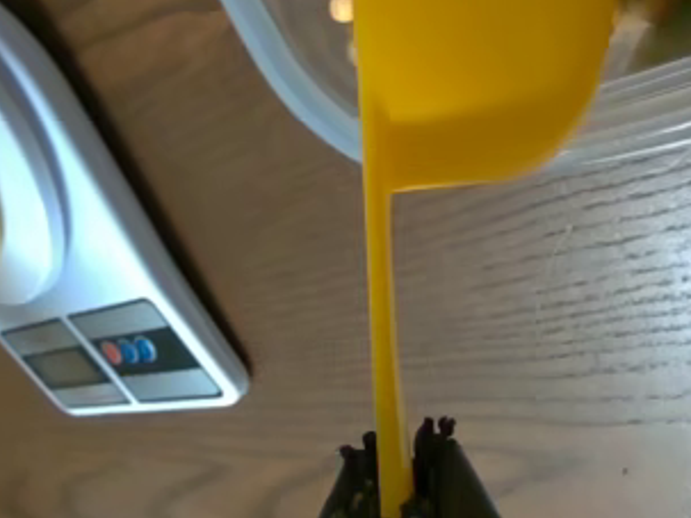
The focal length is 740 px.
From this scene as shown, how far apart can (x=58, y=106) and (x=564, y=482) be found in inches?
9.03

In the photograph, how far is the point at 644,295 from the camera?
20.7 centimetres

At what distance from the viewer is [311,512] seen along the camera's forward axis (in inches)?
14.20

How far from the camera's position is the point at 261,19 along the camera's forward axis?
13.9 cm

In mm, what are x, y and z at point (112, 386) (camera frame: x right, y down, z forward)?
(-113, 62, 368)

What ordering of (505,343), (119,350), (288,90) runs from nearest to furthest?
1. (288,90)
2. (505,343)
3. (119,350)

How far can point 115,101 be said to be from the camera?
0.29 metres

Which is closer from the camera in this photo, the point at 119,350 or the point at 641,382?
the point at 641,382

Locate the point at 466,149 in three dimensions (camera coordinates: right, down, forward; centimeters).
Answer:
(1.6, -1.5, 9.9)

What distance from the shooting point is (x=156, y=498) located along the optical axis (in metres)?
0.44

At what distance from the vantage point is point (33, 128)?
10.92 inches

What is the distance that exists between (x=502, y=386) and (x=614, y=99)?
15.5 cm

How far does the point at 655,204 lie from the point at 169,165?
0.18 meters

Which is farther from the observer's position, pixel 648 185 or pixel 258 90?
pixel 258 90

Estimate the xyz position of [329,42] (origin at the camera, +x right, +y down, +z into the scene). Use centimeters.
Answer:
(-0.3, -4.2, 14.3)

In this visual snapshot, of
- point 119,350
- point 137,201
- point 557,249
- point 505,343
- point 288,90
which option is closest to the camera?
point 288,90

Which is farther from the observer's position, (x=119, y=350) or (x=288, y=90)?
(x=119, y=350)

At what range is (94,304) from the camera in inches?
12.88

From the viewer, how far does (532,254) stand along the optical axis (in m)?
0.22

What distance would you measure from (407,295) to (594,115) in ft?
0.48

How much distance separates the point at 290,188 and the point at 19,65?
0.361 ft

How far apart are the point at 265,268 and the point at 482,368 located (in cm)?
9.2

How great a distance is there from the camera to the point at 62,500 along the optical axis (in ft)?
1.73
